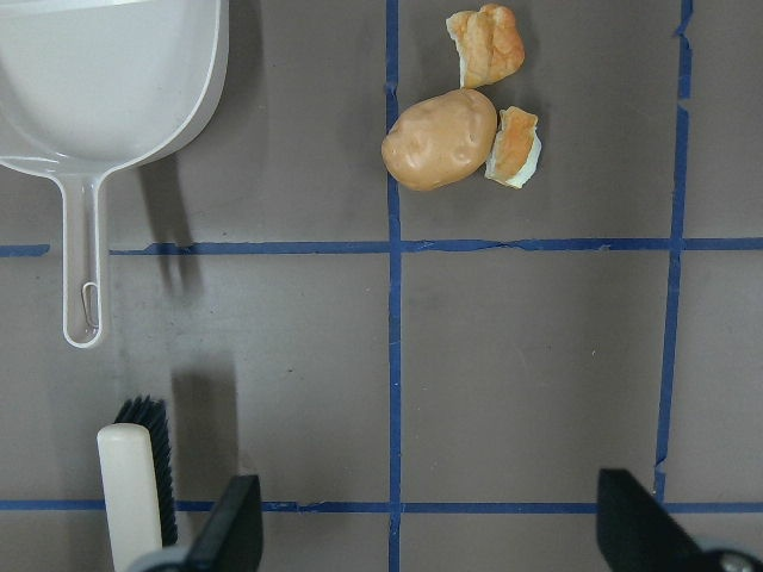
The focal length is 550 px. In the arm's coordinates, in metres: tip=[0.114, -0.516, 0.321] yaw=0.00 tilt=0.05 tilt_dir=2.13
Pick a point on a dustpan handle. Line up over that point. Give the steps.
Dustpan handle: at (86, 249)
Where the gripper would land: (410, 327)
Error right in the image ≈ -0.237 m
Error up in the image ≈ 0.075 m
Image right, in the arm's axes = (cos(yaw), sin(yaw)) = (cos(0.00), sin(0.00)) = (1.000, 0.000)
Image up, in the arm's axes = (-sin(yaw), cos(yaw)) = (0.000, 1.000)
Move = error right × image right + error up × image up = -0.237 × (1.000, 0.000) + 0.075 × (0.000, 1.000) = (-0.237, 0.075) m
Goal = tip + move = (0.114, -0.516) + (-0.237, 0.075) = (-0.123, -0.441) m
Length of the move = √((-0.237)² + 0.075²) = 0.249 m
Lined up to begin with (within 0.02 m)? 0.249 ≥ 0.02, so no
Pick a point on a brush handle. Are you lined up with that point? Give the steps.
Brush handle: at (125, 455)
Where the gripper would land: (410, 327)
Error right in the image ≈ -0.233 m
Error up in the image ≈ -0.092 m
Image right, in the arm's axes = (cos(yaw), sin(yaw)) = (cos(0.00), sin(0.00)) = (1.000, 0.000)
Image up, in the arm's axes = (-sin(yaw), cos(yaw)) = (0.000, 1.000)
Move = error right × image right + error up × image up = -0.233 × (1.000, 0.000) + (-0.092) × (0.000, 1.000) = (-0.233, -0.092) m
Goal = tip + move = (0.114, -0.516) + (-0.233, -0.092) = (-0.119, -0.608) m
Length of the move = √((-0.233)² + (-0.092)²) = 0.251 m
Lined up (within 0.02 m)? 0.251 ≥ 0.02, so no
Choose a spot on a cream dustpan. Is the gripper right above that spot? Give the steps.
Cream dustpan: at (112, 82)
Where the gripper would land: (410, 327)
Error right in the image ≈ -0.245 m
Error up in the image ≈ 0.215 m
Image right, in the arm's axes = (cos(yaw), sin(yaw)) = (cos(0.00), sin(0.00)) = (1.000, 0.000)
Image up, in the arm's axes = (-sin(yaw), cos(yaw)) = (0.000, 1.000)
Move = error right × image right + error up × image up = -0.245 × (1.000, 0.000) + 0.215 × (0.000, 1.000) = (-0.245, 0.215) m
Goal = tip + move = (0.114, -0.516) + (-0.245, 0.215) = (-0.131, -0.301) m
Length of the move = √((-0.245)² + 0.215²) = 0.326 m
Lined up (within 0.02 m)? 0.326 ≥ 0.02, so no
